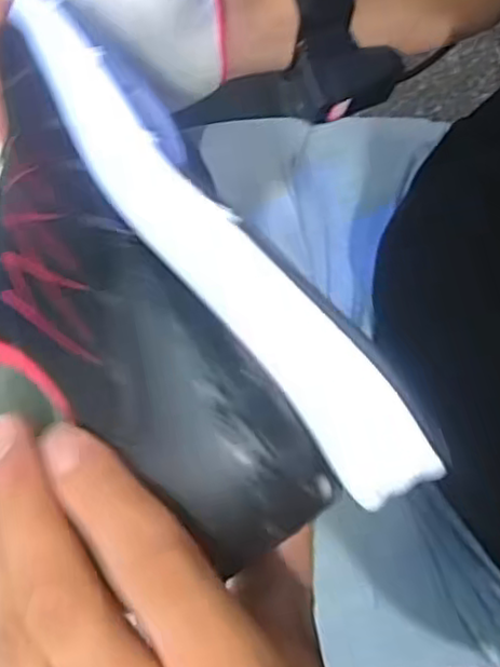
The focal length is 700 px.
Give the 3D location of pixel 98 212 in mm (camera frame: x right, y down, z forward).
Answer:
(-49, -40, 224)

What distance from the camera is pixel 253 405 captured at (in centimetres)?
20.4

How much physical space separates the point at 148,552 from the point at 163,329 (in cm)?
5.7

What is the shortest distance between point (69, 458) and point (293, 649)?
86mm

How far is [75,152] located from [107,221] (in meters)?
0.031

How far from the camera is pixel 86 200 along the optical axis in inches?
8.93

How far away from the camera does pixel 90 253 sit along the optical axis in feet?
0.728

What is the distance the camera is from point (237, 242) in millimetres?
200

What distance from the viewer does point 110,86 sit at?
0.753 ft

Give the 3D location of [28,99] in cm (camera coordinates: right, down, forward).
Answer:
(-8.3, -8.7, 24.5)

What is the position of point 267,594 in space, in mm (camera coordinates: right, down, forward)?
(4, 77, 246)

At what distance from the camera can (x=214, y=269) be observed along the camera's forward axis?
0.199 meters

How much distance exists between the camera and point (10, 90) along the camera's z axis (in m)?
0.256

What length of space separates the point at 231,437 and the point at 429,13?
0.304 m

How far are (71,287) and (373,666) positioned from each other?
48.0cm

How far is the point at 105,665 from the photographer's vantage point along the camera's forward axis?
0.199 m

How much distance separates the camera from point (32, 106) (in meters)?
0.244
